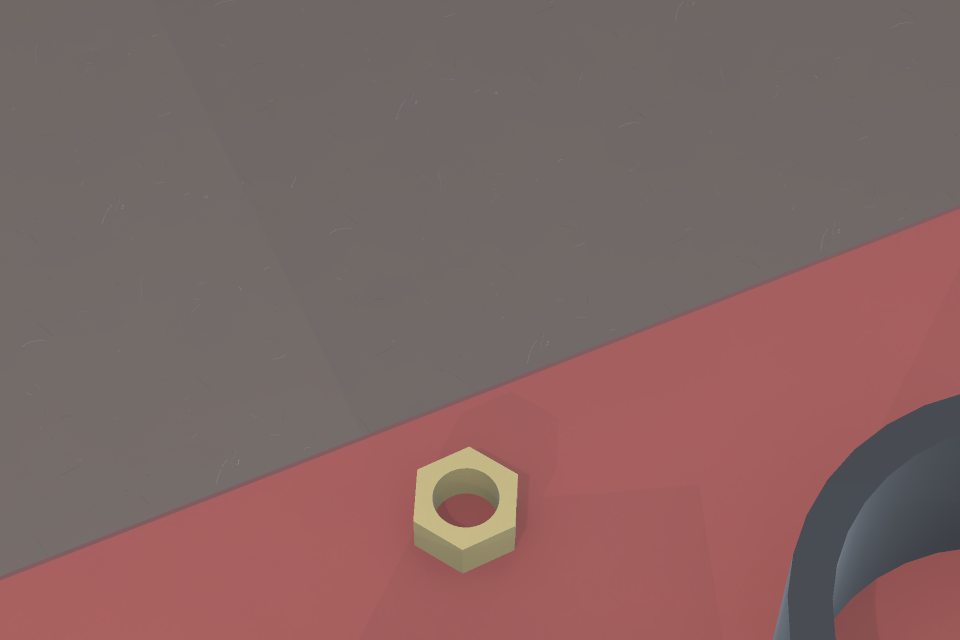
How far off is the surface at (909,393) from whoever took this picture (cm)? Return JSON.
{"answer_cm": 48.9}

How far off is the nut near (465,480) from whoever took this picture (cm)? Return JSON.
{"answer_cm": 47.3}

How far off is the surface at (461,559) from whoever took this picture (cm)? Return JSON.
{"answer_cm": 46.3}

